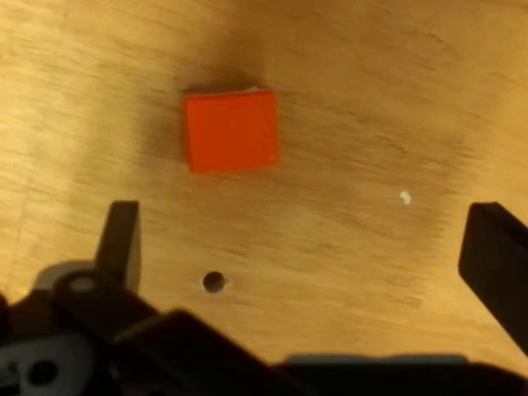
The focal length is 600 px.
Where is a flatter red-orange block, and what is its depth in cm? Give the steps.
Pixel: (232, 119)
Opposite edges: (186, 135), (276, 127)
Size in the image = √((276 − 186)² + (135 − 127)²) = 90 px
Physical size ≈ 3.3 cm
Distance = focal length × physical size / size in the image = 600 × 3.3 / 90 = 22.0 cm
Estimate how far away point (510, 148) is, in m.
0.25
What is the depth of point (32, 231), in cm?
23.6
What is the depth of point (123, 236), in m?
0.13
